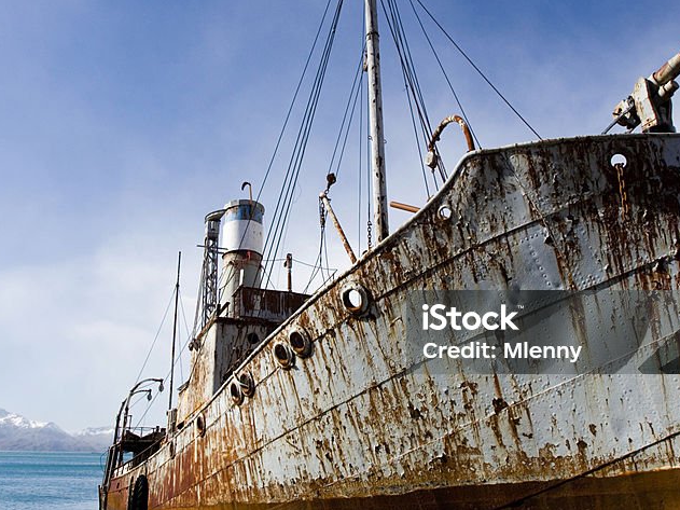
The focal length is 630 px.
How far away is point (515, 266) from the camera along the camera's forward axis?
7.91 m

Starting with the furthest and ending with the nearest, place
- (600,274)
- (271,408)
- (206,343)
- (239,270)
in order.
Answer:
(239,270)
(206,343)
(271,408)
(600,274)

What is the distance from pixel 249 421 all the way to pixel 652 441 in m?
6.38

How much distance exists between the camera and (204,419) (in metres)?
13.9

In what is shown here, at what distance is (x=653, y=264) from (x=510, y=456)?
2827 millimetres

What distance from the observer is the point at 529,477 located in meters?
7.88

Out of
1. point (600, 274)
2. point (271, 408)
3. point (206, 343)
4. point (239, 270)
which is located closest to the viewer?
point (600, 274)

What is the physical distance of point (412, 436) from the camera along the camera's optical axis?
852 cm

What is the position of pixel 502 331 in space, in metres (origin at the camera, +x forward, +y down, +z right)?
(7.94, 0.92, 1.97)

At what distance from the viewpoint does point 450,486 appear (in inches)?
326

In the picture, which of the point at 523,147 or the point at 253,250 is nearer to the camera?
the point at 523,147

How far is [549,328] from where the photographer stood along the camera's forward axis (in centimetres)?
781

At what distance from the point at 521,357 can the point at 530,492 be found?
5.21 ft

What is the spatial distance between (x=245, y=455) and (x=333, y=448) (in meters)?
2.79

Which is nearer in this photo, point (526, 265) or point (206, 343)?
point (526, 265)

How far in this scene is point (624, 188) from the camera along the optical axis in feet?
24.9

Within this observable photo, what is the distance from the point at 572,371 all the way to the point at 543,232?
1.66 meters

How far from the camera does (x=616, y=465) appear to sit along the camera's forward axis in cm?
756

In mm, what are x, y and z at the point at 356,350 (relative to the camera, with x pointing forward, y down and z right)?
(8895, 1321, 208)

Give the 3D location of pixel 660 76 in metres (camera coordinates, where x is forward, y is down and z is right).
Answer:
(7.91, -2.22, 3.93)

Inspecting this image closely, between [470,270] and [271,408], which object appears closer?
[470,270]

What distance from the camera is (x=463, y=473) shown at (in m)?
8.18

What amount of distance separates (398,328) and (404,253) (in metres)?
0.99
